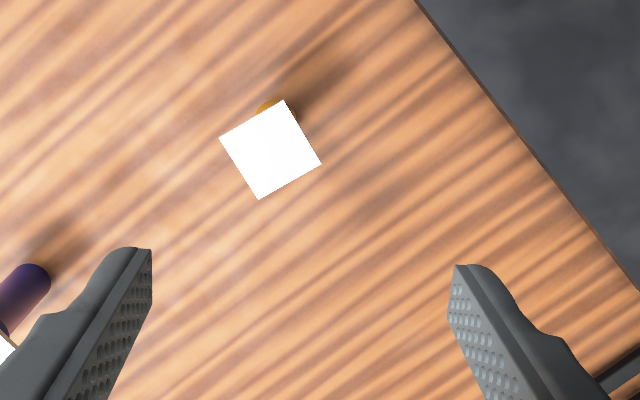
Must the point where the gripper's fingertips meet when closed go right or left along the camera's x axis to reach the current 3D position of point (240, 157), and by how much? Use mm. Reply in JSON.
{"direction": "left", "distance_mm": 32}

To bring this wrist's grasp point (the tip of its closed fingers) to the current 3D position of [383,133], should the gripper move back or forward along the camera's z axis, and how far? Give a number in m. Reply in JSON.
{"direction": "forward", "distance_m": 0.189}

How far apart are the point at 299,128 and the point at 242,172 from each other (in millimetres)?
33

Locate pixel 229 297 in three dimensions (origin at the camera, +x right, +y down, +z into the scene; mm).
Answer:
(-57, 61, 385)

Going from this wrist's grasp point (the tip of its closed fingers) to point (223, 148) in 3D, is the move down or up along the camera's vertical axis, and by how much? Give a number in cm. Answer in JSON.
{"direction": "up", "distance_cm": 5.3}

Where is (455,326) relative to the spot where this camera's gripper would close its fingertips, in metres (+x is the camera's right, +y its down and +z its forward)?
(0.041, 0.011, -0.005)

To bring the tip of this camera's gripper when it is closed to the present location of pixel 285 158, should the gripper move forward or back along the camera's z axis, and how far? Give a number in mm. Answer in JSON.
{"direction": "forward", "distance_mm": 112}

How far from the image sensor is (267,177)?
0.282 metres

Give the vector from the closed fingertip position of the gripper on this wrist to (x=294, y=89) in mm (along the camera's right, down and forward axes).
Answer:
(-10, -86, 179)

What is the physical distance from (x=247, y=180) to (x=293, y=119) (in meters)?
0.036

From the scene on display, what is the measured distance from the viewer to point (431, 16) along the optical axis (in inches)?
12.70

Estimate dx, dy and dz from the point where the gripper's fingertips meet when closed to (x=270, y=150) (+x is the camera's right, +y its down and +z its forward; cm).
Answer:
(-1.8, -4.6, 11.1)

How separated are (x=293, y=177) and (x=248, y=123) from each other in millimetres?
32

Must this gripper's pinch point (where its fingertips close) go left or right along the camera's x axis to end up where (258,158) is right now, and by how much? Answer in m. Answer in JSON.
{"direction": "left", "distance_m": 0.024}

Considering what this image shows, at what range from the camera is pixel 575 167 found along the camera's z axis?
13.85 inches

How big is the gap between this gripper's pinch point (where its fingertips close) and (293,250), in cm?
21.0

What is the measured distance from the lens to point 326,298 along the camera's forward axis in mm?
388

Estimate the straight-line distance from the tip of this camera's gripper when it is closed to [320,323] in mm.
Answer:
233

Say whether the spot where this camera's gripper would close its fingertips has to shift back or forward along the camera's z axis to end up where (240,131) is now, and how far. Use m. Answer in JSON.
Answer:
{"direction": "forward", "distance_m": 0.108}

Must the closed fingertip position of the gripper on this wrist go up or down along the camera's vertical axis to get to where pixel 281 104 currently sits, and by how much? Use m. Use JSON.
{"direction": "up", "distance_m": 0.066}
